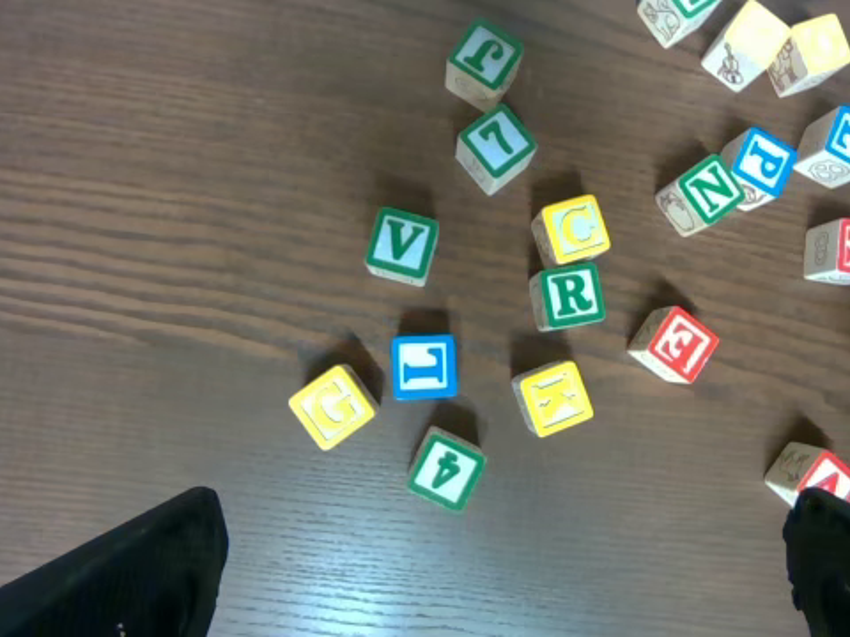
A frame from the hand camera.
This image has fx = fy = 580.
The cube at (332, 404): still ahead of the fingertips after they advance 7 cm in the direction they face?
yes

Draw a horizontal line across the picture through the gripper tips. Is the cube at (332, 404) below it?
no

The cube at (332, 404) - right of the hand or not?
no

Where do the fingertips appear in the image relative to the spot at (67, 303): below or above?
below

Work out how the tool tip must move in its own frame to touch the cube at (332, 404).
left: 7.9 cm, down: 8.3 cm and forward: 15.5 cm

